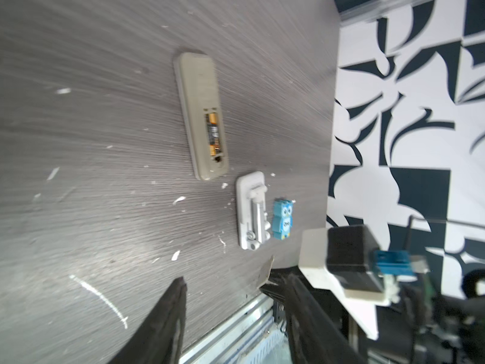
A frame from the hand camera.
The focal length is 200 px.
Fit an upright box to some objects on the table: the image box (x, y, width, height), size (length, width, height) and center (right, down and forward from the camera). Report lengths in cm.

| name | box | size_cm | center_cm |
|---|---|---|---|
| beige remote control | [174, 53, 55, 127] | [12.7, 4.4, 2.1] | [-4.8, -6.9, 23.5] |

